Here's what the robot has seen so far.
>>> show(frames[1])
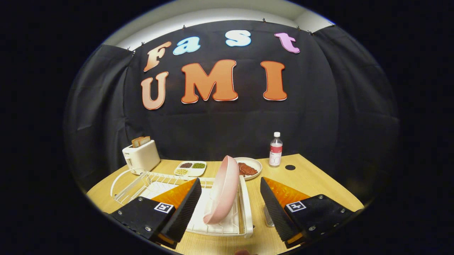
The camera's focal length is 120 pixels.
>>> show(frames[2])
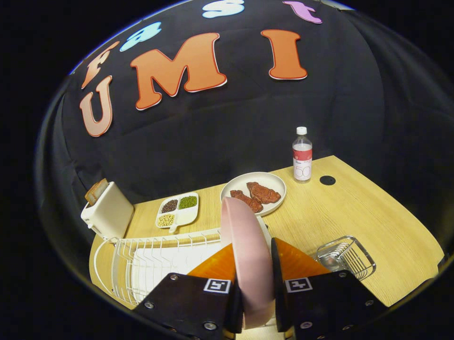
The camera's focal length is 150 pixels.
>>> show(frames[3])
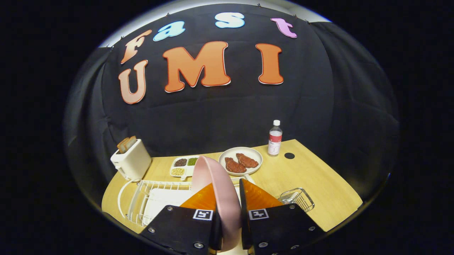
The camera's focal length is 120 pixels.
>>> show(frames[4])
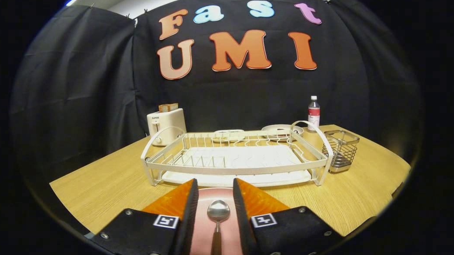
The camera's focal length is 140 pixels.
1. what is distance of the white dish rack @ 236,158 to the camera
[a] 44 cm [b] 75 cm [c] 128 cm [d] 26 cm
a
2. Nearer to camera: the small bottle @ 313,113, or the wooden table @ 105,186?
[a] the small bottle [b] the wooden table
b
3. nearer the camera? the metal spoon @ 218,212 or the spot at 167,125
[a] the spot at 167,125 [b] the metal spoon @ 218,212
b
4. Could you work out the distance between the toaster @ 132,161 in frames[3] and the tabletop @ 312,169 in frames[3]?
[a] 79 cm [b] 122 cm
a
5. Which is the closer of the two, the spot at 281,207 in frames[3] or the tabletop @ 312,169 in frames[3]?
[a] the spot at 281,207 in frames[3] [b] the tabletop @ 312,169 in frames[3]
a
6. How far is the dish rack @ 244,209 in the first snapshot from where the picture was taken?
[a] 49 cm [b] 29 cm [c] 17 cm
c
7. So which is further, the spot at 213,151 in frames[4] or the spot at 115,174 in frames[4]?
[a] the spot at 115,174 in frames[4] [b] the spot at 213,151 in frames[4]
b
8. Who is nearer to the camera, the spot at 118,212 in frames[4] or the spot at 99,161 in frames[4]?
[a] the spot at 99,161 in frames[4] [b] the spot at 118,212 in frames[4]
b
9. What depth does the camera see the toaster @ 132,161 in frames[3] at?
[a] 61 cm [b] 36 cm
b
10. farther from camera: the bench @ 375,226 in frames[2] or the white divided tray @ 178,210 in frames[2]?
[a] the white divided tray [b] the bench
a
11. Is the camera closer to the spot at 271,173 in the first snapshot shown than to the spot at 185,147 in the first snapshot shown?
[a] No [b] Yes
b
